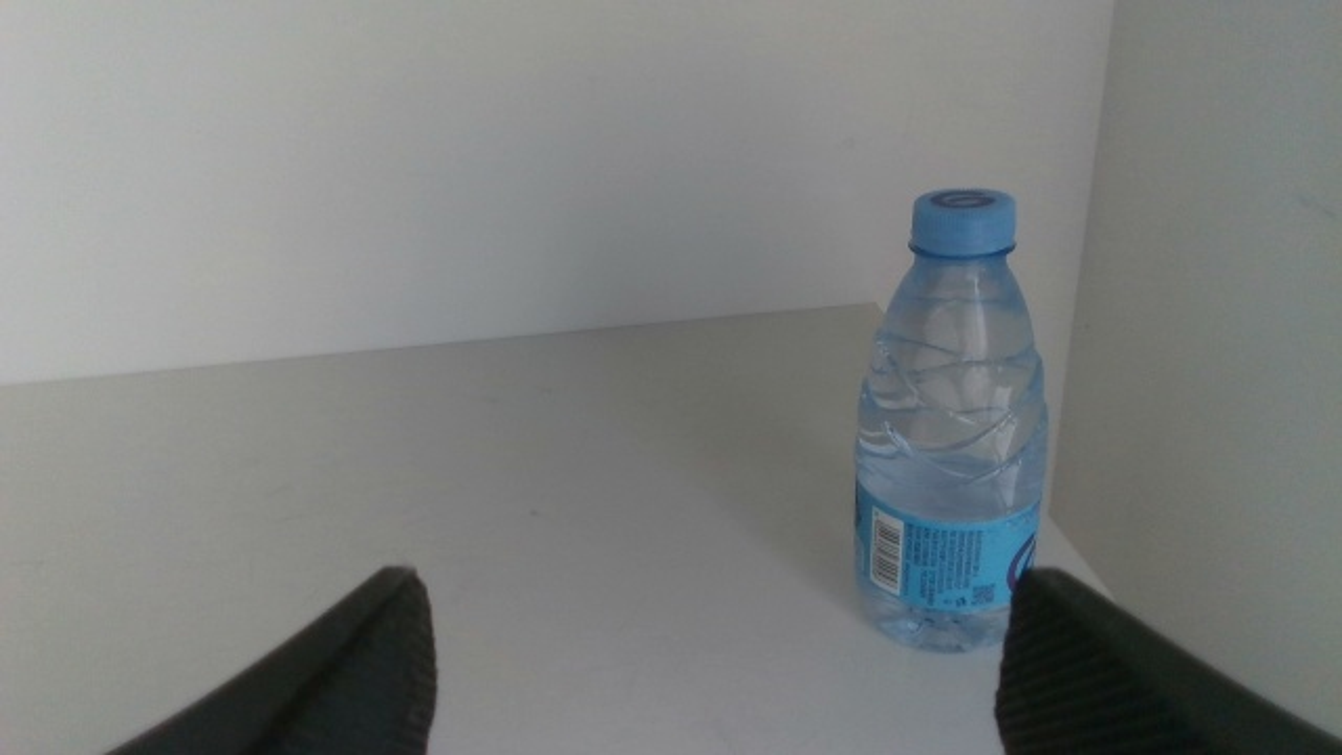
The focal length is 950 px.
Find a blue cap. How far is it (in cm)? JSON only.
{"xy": [961, 217], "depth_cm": 29.9}
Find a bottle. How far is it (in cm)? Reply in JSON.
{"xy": [953, 416], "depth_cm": 31.5}
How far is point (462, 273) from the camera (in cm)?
62.4
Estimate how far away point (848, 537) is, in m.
0.416
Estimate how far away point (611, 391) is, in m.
0.564
